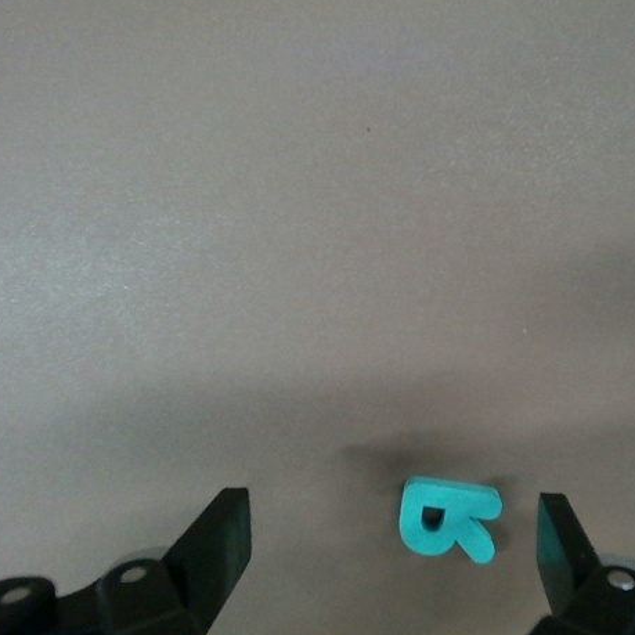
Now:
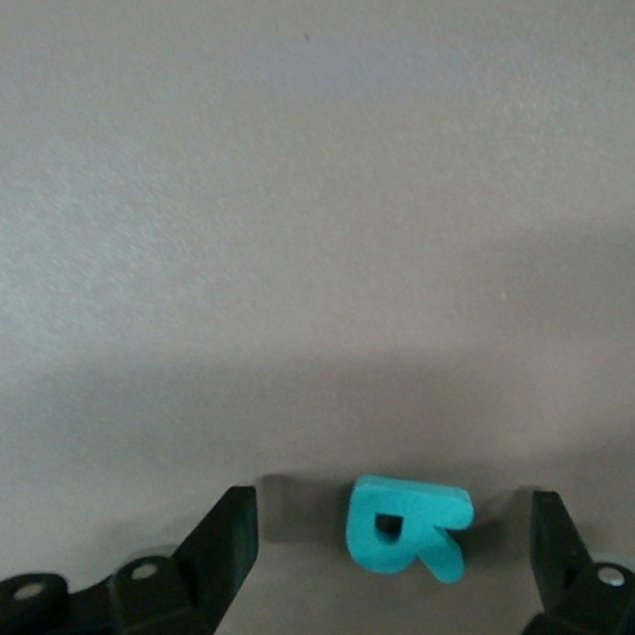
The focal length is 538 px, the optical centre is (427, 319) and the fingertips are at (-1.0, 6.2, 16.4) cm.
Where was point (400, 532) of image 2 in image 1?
[442, 521]
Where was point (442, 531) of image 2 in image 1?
[476, 521]
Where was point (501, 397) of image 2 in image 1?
[524, 408]
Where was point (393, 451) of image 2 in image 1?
[424, 450]
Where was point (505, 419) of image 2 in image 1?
[526, 425]
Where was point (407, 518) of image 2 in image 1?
[448, 509]
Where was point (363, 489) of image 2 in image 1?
[412, 486]
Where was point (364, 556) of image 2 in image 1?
[413, 541]
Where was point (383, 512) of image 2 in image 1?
[429, 505]
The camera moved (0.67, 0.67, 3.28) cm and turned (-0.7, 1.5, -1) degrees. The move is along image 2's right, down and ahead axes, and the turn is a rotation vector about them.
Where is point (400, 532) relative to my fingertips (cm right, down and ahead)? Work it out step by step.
In image 1: (442, 521)
Lens distortion: small
Without the rotation = (442, 521) rotated by (0.7, -1.5, 1) degrees = (424, 514)
Parallax in x = 424 - 400 = 24 px
Pixels from centre = 424 - 427 = -3 px
Depth = (focal length * move right - pixels from centre * move ahead) / parallax = (538 * 0.67 - (-3) * 3.28) / 24 = (360.46 - (-9.84)) / 24 = 370.3 / 24 = 15.4 cm
Right of the camera = (x - centre x) * depth / focal length = (400 - 427) * 15.4 / 538 = -0.8 cm
Down from the camera = (y - centre y) * depth / focal length = (532 - 319) * 15.4 / 538 = 6.1 cm
From the fingertips = (right, down, depth) - fingertips = (-0.8, 6.1, 15.4) - (-1.0, 6.2, 16.4) = (0.2, -0.1, -1.0) cm
Would closing now pinch that exact spot? yes
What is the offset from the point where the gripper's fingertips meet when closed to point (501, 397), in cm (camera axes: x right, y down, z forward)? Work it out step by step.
In image 1: (524, 408)
Lens distortion: small
Without the rotation = (524, 408) rotated by (0.7, -1.5, 1) degrees = (508, 402)
Parallax in x = 508 - 501 = 7 px, too small to triangulate
Depth ≈ 15.1 cm
Right of the camera = (x - centre x) * depth / focal length = (501 - 427) * 15.1 / 538 = 2.1 cm
Down from the camera = (y - centre y) * depth / focal length = (397 - 319) * 15.1 / 538 = 2.2 cm
From the fingertips = (right, down, depth) - fingertips = (2.1, 2.2, 15.1) - (-1.0, 6.2, 16.4) = (3.1, -4.0, -1.3) cm
Would closing now pinch that exact spot? no
